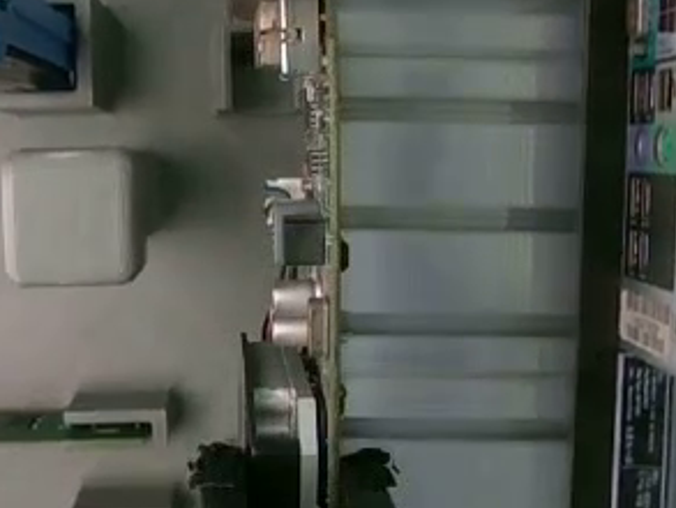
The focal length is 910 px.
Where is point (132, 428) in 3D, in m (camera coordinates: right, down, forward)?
(-0.071, 0.060, 0.312)

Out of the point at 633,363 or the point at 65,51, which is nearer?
the point at 65,51

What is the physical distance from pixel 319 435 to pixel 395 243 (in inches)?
7.93

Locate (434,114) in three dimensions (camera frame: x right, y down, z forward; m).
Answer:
(0.035, -0.051, 0.337)

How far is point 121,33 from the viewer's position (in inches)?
12.49

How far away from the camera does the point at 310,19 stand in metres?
0.14

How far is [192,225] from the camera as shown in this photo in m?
0.33

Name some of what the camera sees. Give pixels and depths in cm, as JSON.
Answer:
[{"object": "gpu", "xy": [314, 225], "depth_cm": 15.5}]

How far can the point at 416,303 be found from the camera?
0.35 meters

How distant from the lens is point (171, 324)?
33.2 cm

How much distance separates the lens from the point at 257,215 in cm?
33.1

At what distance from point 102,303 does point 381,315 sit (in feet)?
0.34

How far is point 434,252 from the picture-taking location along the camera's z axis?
34.4cm

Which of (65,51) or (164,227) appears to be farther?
(164,227)

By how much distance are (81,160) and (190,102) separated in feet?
0.47

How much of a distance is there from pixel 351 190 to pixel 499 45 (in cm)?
7.5

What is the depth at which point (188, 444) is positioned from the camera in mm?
338

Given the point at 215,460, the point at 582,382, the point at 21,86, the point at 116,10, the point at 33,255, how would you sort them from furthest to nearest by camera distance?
the point at 582,382 > the point at 116,10 > the point at 21,86 > the point at 33,255 > the point at 215,460
